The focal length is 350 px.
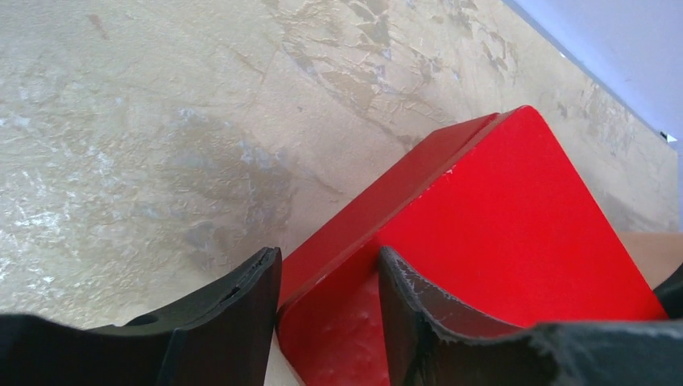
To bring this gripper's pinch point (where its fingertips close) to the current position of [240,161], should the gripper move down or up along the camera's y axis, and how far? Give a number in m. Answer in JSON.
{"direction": "up", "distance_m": 0.044}

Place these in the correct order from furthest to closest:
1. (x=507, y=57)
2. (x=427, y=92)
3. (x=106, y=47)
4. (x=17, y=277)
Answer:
(x=507, y=57), (x=427, y=92), (x=106, y=47), (x=17, y=277)

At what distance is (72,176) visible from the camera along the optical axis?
150 millimetres

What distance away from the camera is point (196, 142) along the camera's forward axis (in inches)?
7.03

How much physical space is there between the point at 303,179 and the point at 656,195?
2.013ft

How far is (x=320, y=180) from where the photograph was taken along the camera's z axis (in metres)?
0.22

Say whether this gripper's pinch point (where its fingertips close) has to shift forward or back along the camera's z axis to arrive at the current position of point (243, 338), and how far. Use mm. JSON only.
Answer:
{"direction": "back", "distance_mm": 56}

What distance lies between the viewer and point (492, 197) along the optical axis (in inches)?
7.28

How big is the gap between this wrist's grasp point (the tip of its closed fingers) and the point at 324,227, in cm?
6.1

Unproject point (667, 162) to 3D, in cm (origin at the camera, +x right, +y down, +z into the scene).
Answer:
(54.1, -5.8, 57.8)

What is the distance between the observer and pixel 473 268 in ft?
0.58

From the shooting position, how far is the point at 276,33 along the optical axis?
208 mm

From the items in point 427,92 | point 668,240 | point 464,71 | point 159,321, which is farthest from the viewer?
point 668,240

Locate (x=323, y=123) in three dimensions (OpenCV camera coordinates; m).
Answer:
(-0.015, -0.046, 0.221)

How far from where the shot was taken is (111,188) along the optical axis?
157 millimetres

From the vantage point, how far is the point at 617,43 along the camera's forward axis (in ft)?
1.38

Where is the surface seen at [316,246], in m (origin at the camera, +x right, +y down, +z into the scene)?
(-0.017, 0.027, 0.187)

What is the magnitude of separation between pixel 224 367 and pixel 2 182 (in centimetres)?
13.4

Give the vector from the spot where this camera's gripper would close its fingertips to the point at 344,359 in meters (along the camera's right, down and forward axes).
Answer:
(0.007, 0.043, -0.006)

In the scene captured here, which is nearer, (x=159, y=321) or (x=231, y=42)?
(x=159, y=321)

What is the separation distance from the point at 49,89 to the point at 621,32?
0.54 meters

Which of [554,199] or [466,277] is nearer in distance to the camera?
[466,277]

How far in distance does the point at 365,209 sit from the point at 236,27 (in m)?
0.13

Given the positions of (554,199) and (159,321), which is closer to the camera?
(159,321)

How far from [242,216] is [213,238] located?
0.061 ft

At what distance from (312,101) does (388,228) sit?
10.4 centimetres

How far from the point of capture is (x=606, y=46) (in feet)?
1.41
